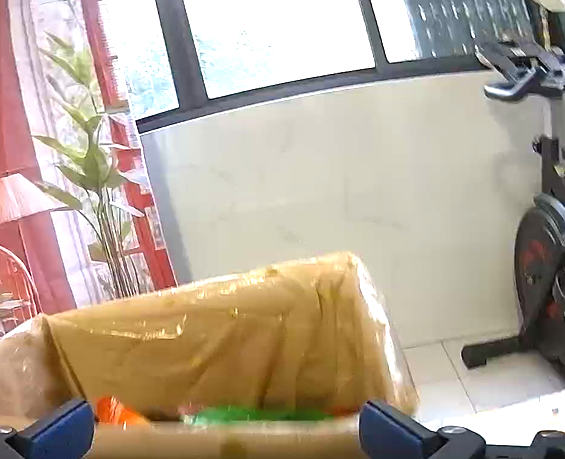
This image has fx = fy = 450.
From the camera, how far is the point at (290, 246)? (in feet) 5.3
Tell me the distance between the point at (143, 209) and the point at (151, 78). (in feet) 2.1
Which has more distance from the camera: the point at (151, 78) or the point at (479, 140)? point at (151, 78)
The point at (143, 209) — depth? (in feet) 4.6
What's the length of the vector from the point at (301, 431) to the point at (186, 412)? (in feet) 0.8
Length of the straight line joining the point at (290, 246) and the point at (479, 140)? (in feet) 2.6
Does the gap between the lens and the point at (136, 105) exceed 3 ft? Yes
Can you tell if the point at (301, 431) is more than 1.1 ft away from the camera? No
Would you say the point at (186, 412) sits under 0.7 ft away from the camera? No
